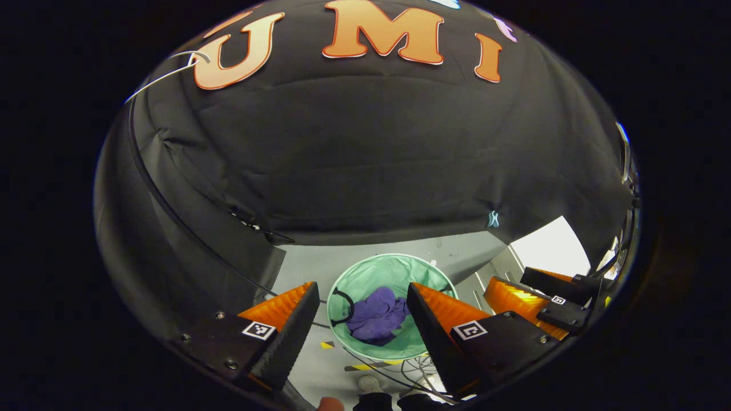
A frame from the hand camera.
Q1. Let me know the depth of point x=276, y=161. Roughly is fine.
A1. 59 cm

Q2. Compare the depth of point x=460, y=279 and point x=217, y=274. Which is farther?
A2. point x=460, y=279

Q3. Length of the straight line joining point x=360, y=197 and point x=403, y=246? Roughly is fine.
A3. 47 cm

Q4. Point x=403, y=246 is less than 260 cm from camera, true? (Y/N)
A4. Y

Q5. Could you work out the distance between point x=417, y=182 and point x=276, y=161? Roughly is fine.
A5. 56 cm

